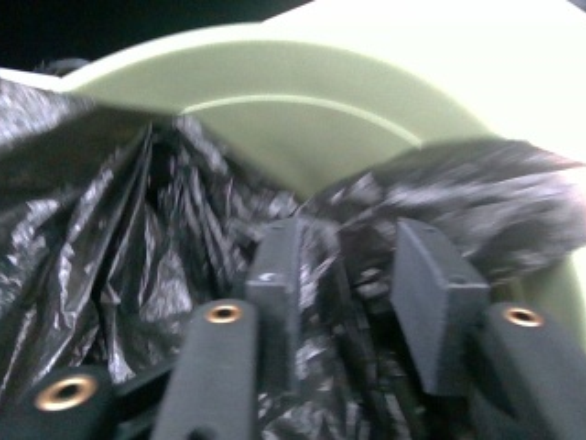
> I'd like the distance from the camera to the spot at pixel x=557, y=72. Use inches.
Roughly 14.5 in.
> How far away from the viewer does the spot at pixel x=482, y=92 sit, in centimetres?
That's 37.2 cm.
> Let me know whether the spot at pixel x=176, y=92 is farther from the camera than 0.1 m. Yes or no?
yes
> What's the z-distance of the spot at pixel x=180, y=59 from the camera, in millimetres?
Depth: 171 mm.
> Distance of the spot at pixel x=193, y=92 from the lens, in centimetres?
Looks like 18.4 cm.
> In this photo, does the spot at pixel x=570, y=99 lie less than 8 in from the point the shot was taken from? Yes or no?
no
